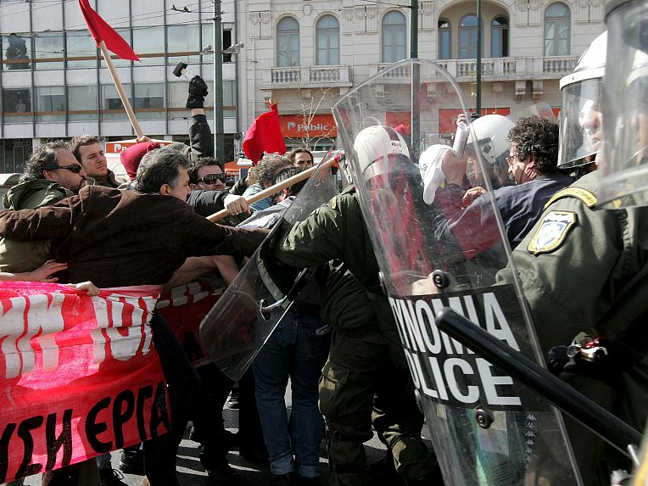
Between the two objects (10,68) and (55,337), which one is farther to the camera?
(10,68)

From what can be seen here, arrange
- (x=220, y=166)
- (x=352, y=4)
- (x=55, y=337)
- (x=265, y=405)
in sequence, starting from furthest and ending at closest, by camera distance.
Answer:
(x=352, y=4)
(x=220, y=166)
(x=265, y=405)
(x=55, y=337)

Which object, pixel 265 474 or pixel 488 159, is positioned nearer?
pixel 488 159

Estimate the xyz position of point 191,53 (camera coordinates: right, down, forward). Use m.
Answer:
(-5.35, -7.63, 30.10)

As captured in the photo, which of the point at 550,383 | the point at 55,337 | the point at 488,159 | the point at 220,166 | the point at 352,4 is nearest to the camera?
the point at 550,383

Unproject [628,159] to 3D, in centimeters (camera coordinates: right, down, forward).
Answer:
(45, -12, 109)

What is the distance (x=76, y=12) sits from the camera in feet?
105

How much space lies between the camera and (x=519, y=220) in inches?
116

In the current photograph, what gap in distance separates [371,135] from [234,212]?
195 cm

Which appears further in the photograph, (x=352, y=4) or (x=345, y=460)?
(x=352, y=4)

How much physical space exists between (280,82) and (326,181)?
26588 millimetres

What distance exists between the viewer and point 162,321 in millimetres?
3613

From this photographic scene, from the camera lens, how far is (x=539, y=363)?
162 cm

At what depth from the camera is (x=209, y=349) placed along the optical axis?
11.0 ft

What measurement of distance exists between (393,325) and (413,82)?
4.94 ft

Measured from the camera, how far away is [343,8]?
28.5 metres

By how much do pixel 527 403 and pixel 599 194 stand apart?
0.64 meters

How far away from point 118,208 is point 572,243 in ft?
7.13

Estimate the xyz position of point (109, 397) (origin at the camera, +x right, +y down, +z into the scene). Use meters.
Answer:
(-0.95, 0.68, 3.31)

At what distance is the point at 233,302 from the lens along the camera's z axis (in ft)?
10.8

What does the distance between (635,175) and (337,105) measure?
1113 mm

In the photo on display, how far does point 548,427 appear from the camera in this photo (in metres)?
1.63

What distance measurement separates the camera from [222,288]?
4.36 meters
